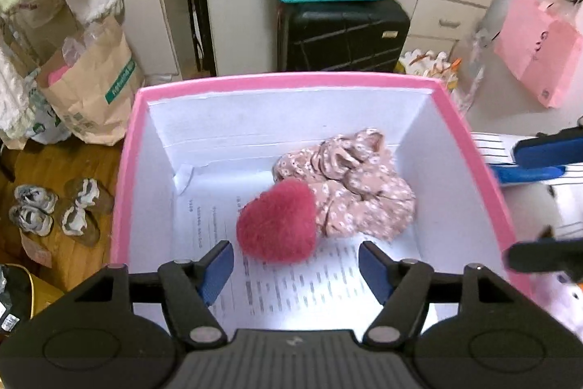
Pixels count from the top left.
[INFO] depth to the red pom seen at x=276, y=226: 20.7 centimetres
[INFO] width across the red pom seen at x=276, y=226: 5.6 centimetres
